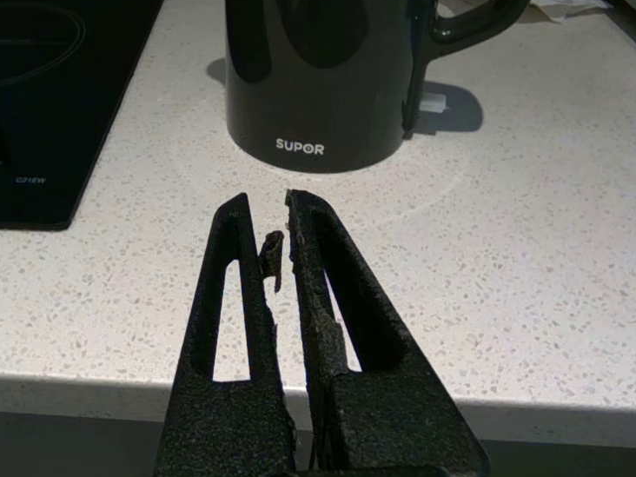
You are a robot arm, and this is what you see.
Which has more distance from the camera: pixel <195, 26> or pixel <483, 253>?
Answer: pixel <195, 26>
Estimate depth: pixel <325, 176>.
Answer: about 37.9 cm
Tell me which of pixel <626, 206> and pixel <62, 231> is more distant from the lens.
Answer: pixel <626, 206>
Distance between pixel <483, 253> and pixel <195, 26> please
Answer: about 36.4 cm
Which is the more distant of pixel <47, 36> and pixel <276, 78>?
Answer: pixel <47, 36>
Tell me how far it is between pixel <325, 176> and pixel <47, 36>.
Answer: about 33.0 cm
